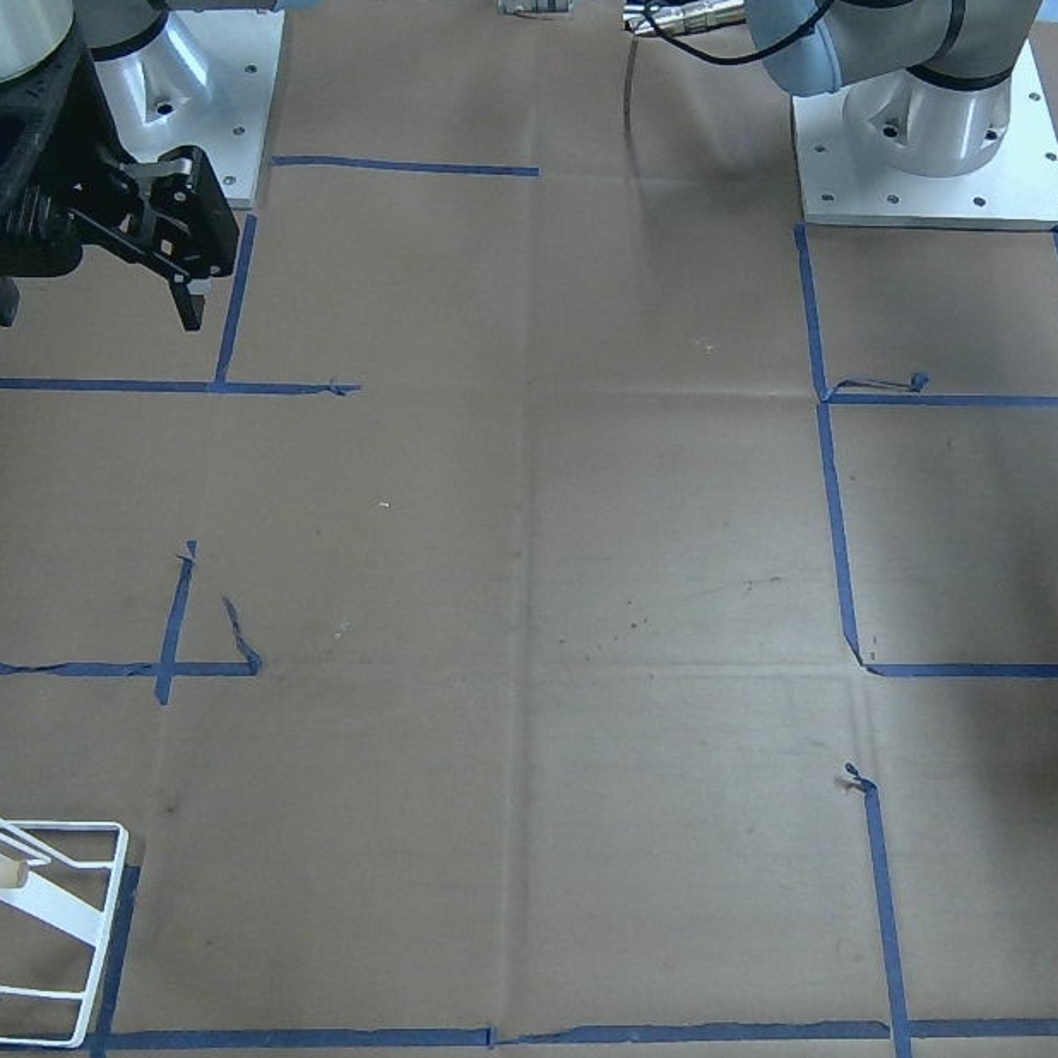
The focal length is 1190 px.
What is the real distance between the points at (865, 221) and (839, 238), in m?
0.028
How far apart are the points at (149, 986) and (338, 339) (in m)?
0.503
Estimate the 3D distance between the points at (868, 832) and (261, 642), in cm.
44.5
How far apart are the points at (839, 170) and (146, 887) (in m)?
0.816
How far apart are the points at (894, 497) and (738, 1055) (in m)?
0.425
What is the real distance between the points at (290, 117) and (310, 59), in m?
0.083
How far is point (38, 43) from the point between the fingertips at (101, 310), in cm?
18.4
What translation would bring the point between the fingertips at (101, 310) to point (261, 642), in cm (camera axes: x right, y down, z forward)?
0.7, 20.0, 24.8
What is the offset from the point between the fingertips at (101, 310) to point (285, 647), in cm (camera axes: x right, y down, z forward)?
2.4, 20.4, 24.9
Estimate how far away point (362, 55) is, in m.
1.157
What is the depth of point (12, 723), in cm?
81.6
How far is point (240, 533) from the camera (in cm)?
89.8
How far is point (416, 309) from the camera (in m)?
1.005
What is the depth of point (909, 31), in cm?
93.2
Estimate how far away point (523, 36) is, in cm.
116.8
